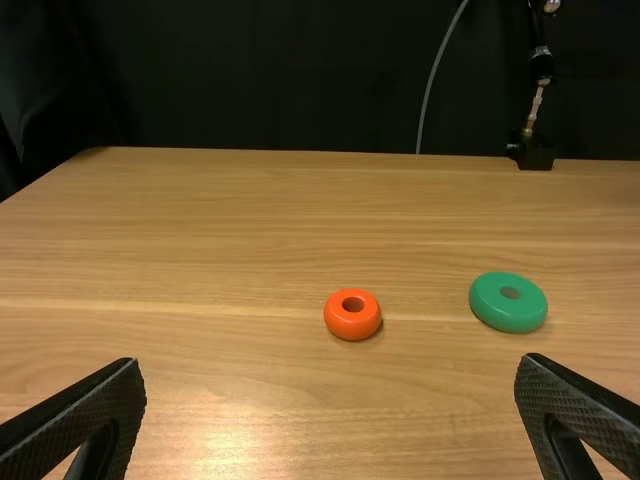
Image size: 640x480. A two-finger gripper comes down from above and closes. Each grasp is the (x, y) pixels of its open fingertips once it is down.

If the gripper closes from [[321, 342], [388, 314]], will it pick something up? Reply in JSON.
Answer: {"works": true}

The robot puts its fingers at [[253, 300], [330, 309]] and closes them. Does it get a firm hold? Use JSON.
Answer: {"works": false, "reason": "finger_hits_object"}

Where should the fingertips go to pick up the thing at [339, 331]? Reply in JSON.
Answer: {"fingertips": [[310, 318], [393, 325]]}

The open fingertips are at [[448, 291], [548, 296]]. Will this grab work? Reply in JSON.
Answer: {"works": true}

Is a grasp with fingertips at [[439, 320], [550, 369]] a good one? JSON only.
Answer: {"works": false, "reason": "misses"}

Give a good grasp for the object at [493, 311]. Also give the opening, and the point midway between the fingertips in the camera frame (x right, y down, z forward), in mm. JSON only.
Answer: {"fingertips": [[456, 289], [558, 326]], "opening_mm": 79, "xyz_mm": [146, 56, 314]}

